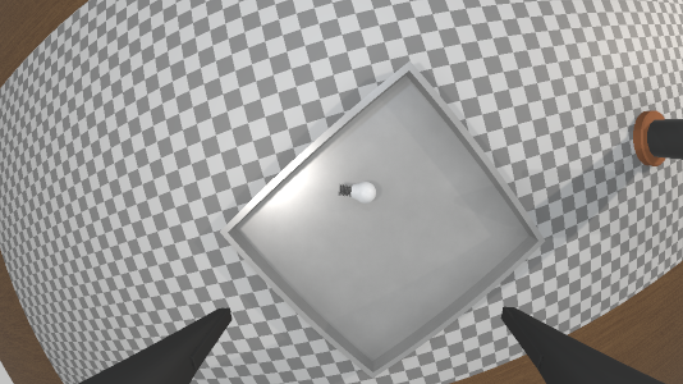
**How far does the hand need to go straight ahead to be even with the bulb @ (360, 191)?
(1) 24.0 cm
(2) 12.8 cm**
(1) 24.0 cm

**Move the jaws to point at the bulb @ (360, 191): how far each way?**
Left by 0.6 cm / up by 0.7 cm

**Calculate the end-effector-frame translation, excluding approach, that aligns the gripper with the spot at (183, 21).
(1) right by 24.4 cm / down by 23.2 cm
(2) right by 24.4 cm / up by 23.2 cm
(3) left by 24.4 cm / down by 23.2 cm
(4) left by 24.4 cm / up by 23.2 cm**
(4) left by 24.4 cm / up by 23.2 cm

**How far apart sideways are the gripper tips and the tray @ (393, 241), and in what direction?
(1) right by 3.2 cm
(2) left by 3.2 cm**
(1) right by 3.2 cm

**How far are the fingers' ends from the spot at (192, 292)?
(1) 38.2 cm
(2) 21.6 cm**
(1) 38.2 cm

**The tray @ (393, 241): how far in front of the fingers, along the direction the hand points?
(1) 16.2 cm
(2) 26.1 cm**
(2) 26.1 cm

